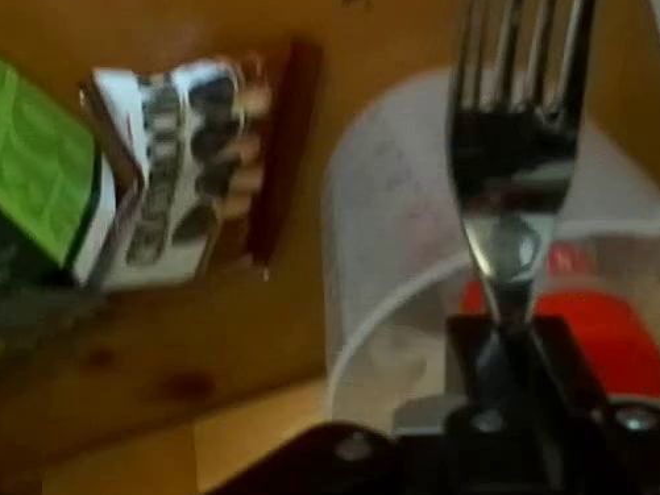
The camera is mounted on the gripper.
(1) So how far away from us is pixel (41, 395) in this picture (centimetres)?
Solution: That's 43.4 centimetres.
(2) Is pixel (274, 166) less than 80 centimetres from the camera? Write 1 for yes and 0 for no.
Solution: 1
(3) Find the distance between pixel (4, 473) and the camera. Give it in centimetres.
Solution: That's 46.2 centimetres.
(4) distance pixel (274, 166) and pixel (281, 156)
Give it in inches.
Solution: About 0.2 inches.
